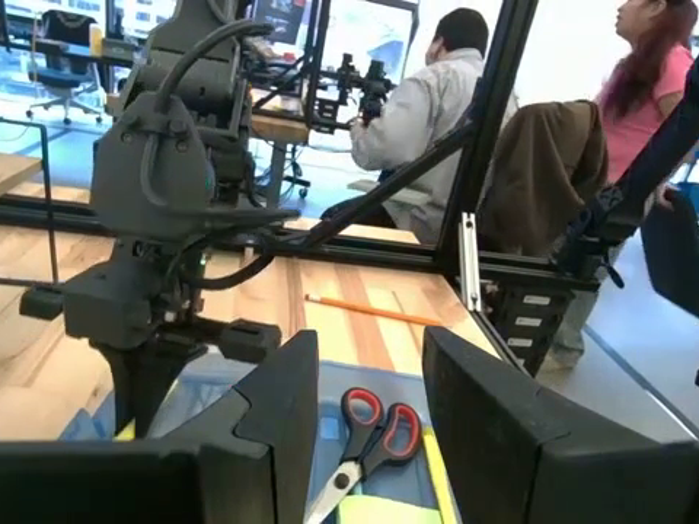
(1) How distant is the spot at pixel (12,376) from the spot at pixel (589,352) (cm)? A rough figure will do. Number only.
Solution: 261
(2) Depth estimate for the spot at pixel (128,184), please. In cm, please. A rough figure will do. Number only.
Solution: 24
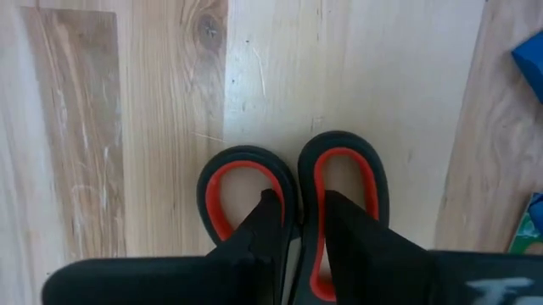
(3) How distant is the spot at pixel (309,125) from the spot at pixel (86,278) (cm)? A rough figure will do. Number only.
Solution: 8
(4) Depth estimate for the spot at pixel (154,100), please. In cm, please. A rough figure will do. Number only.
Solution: 11
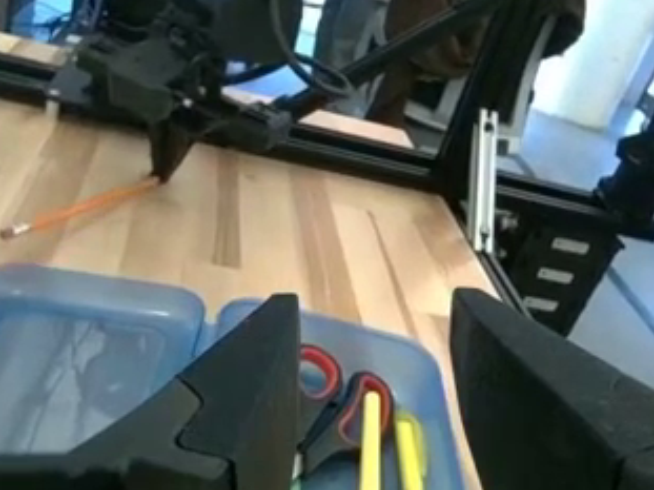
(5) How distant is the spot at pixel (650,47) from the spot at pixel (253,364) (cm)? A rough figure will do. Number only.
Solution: 474
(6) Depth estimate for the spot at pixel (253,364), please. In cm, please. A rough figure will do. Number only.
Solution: 8
